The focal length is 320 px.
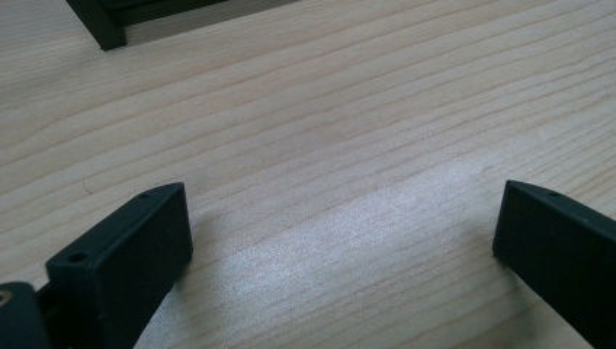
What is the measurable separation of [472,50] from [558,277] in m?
0.104

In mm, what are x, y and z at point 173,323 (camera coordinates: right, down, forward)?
(-40, 44, 92)

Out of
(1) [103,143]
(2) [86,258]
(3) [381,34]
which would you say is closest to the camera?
(2) [86,258]

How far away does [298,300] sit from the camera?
3.74 inches

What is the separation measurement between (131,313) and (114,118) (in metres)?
0.088

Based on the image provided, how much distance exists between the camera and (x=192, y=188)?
11.0 centimetres

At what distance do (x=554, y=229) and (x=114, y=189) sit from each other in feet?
0.421

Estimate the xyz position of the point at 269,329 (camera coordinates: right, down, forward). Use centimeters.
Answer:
(-1.1, 4.5, 9.2)

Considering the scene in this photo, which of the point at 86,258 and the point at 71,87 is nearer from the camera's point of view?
the point at 86,258

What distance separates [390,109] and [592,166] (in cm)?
7.4

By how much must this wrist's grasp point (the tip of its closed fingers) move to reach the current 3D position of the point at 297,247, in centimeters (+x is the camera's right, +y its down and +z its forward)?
(-1.3, 1.6, -1.2)

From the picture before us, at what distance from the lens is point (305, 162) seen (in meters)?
0.114

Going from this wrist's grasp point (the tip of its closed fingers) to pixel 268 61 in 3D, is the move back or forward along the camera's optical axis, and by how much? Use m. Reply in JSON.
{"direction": "forward", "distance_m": 0.021}

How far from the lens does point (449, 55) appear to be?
135 mm

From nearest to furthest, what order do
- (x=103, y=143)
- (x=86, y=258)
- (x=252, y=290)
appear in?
(x=86, y=258) → (x=252, y=290) → (x=103, y=143)

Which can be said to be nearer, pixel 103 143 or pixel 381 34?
pixel 103 143

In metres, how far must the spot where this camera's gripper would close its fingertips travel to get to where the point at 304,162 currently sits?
0.016

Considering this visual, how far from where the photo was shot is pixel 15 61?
5.32 inches

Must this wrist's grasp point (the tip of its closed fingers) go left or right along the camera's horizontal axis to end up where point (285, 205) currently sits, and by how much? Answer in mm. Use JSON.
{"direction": "left", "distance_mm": 17}

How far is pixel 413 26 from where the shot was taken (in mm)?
142

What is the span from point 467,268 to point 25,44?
7.89 inches

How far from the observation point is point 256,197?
0.357ft

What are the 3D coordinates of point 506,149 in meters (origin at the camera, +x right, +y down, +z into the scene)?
(0.073, -0.010, 0.116)

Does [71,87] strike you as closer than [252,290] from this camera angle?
No

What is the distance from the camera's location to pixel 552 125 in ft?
0.393

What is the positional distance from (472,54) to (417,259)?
94mm

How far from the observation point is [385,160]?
0.114m
